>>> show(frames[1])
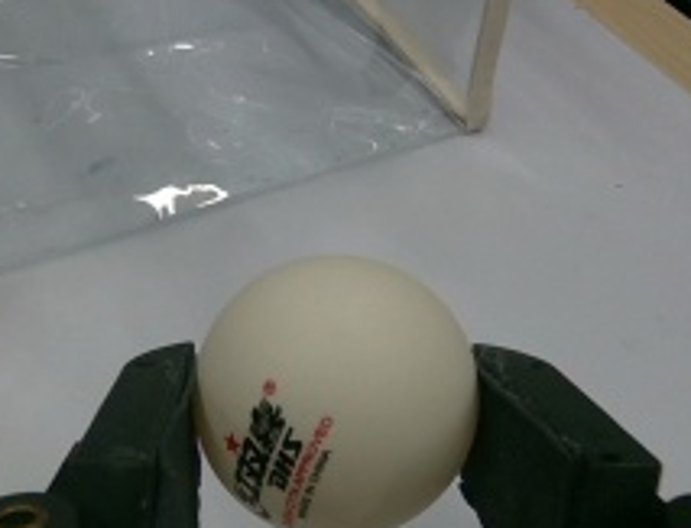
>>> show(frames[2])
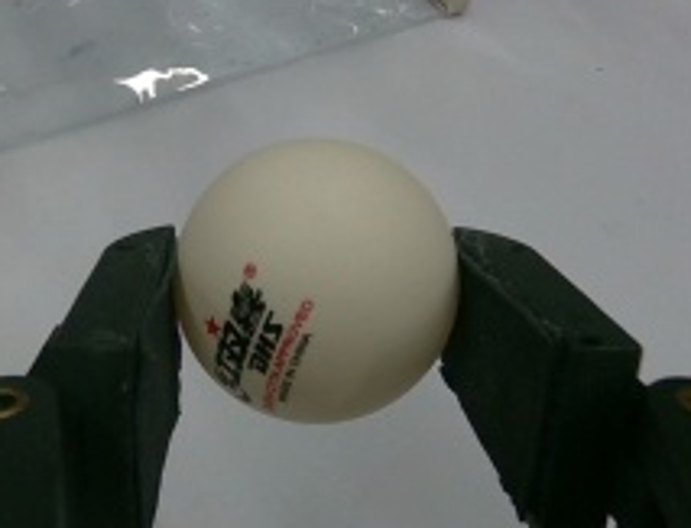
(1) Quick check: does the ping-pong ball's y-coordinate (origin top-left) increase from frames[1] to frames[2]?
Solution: no
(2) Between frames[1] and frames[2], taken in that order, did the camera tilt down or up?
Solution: down
